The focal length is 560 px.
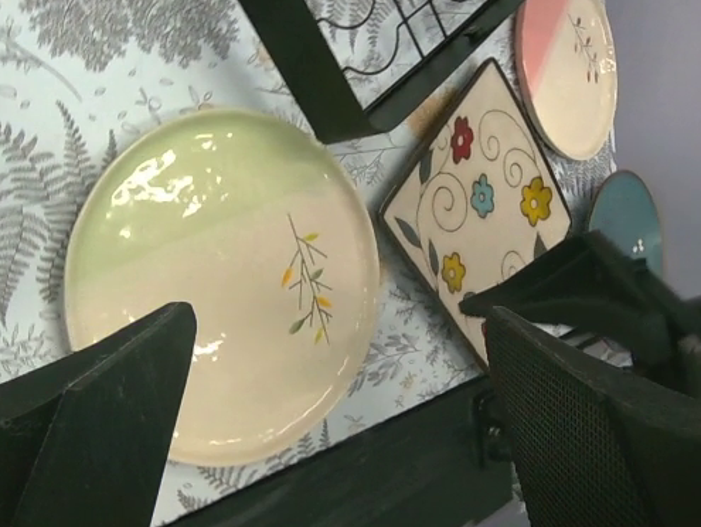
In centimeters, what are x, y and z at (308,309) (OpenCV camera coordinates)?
(-2.8, 3.0, 36.7)

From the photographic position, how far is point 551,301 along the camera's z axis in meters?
0.278

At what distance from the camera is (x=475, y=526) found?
19.99 inches

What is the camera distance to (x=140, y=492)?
11.4cm

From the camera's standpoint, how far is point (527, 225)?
1.782ft

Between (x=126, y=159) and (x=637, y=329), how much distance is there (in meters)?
0.254

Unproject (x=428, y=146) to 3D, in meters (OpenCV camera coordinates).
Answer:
(0.061, -0.091, 0.432)

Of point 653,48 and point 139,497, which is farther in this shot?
point 653,48

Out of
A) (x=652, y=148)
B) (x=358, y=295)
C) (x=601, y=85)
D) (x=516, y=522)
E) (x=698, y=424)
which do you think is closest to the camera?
(x=698, y=424)

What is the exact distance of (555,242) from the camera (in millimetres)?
570

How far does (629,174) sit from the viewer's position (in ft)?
2.141

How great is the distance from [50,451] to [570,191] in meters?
0.622

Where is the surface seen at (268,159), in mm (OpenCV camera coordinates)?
(-52, -65, 347)

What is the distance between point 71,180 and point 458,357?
34.0cm

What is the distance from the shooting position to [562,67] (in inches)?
23.44

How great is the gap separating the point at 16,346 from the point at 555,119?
0.534 meters

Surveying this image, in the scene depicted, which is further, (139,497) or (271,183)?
(271,183)

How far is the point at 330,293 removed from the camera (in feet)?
1.247

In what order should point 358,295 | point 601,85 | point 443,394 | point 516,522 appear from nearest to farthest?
1. point 358,295
2. point 443,394
3. point 516,522
4. point 601,85

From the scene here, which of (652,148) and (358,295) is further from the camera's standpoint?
(652,148)

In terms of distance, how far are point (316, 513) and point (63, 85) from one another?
30.9 centimetres

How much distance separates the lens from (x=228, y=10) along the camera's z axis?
1.093 feet

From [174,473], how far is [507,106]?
409mm
